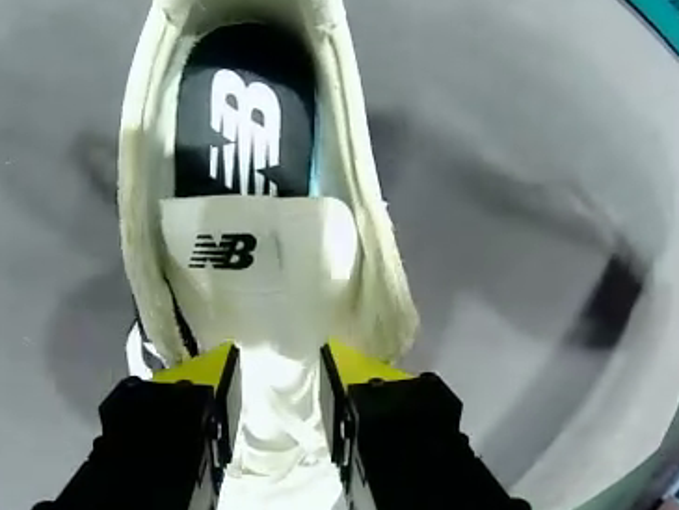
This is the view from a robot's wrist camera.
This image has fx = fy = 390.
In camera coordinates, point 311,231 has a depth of 11 centimeters.
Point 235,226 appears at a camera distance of 11 centimeters.
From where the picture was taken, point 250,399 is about 13 centimeters away.
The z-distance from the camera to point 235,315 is 11 centimeters.
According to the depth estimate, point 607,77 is 27 centimeters from the camera.
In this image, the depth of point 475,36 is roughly 22 centimeters.
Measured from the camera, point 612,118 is 28 centimeters away.
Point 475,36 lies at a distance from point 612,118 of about 17 centimeters.
